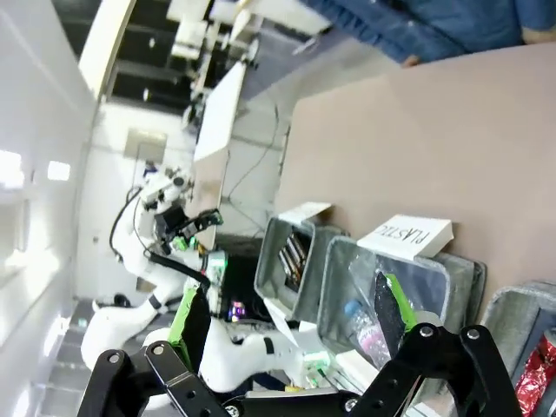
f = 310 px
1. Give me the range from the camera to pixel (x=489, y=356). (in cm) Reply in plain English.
The depth is 8 cm.
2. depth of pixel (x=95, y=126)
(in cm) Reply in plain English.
I'd say 493 cm.
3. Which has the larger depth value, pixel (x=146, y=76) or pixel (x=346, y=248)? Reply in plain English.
The more distant is pixel (x=146, y=76).
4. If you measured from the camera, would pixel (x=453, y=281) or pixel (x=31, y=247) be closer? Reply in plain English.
That's pixel (x=453, y=281).
